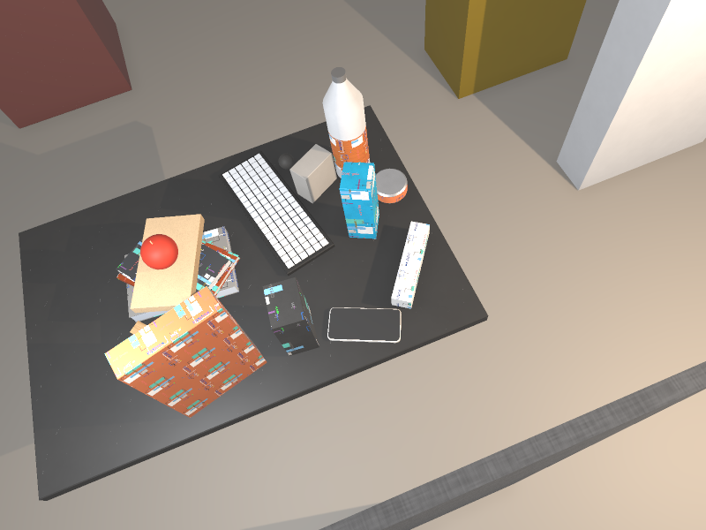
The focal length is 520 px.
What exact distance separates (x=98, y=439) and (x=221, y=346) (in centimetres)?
38.2

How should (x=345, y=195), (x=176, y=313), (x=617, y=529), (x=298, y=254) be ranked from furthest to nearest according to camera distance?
(x=617, y=529) → (x=298, y=254) → (x=345, y=195) → (x=176, y=313)

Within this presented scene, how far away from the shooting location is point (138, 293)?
1.112 meters

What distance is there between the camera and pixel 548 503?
58.75 inches

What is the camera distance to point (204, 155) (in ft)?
7.325

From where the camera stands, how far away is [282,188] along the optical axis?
129.5cm

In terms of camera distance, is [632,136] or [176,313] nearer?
[176,313]

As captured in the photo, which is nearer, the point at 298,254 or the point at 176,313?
the point at 176,313

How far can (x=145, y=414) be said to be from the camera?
1.080 metres

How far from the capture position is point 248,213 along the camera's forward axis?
4.179 ft

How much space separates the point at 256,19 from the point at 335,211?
1800 millimetres

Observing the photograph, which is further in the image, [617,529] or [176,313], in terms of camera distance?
[617,529]

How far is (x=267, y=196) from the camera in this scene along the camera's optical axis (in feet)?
4.225

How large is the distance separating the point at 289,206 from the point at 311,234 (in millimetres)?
102

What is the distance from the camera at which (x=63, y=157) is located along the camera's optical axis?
2307 millimetres

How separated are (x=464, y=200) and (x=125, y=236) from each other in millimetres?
1234

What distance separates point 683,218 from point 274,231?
1.520m

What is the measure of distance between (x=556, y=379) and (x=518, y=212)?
637mm

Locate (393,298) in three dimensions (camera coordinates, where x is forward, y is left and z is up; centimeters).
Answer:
(110.5, -8.6, -7.1)

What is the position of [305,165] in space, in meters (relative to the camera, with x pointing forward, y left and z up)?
(1.216, 0.111, 0.233)

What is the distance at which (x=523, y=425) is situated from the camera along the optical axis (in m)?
1.597

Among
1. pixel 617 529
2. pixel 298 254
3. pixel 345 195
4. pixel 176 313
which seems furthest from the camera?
pixel 617 529

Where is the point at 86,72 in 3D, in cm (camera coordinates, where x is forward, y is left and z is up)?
(231.0, 119.3, 85.8)
